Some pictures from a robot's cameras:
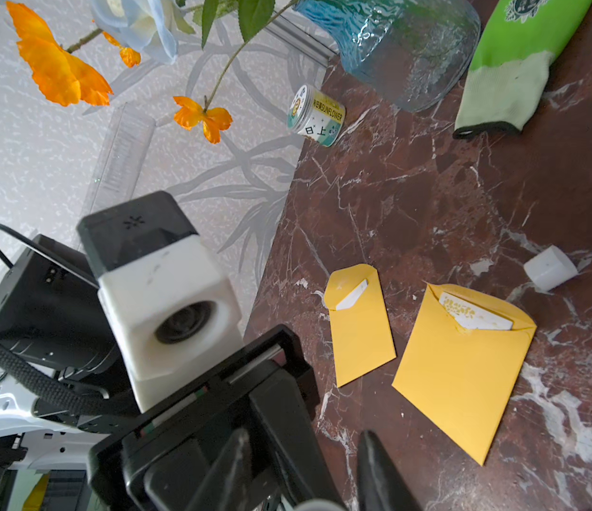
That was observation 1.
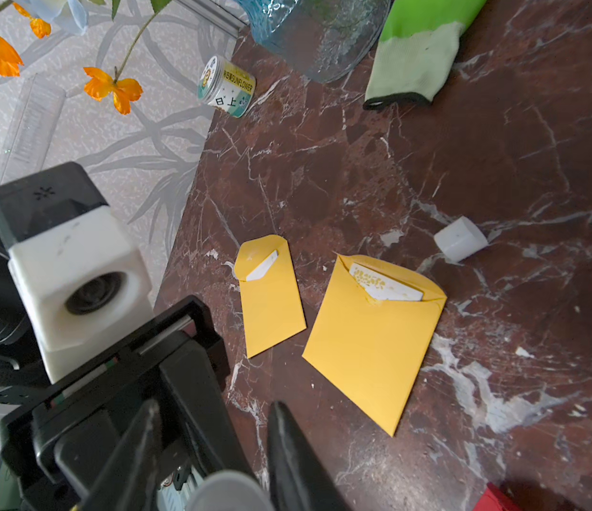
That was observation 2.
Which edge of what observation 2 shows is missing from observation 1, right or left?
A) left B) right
B) right

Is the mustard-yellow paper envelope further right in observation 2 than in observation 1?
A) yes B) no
B) no

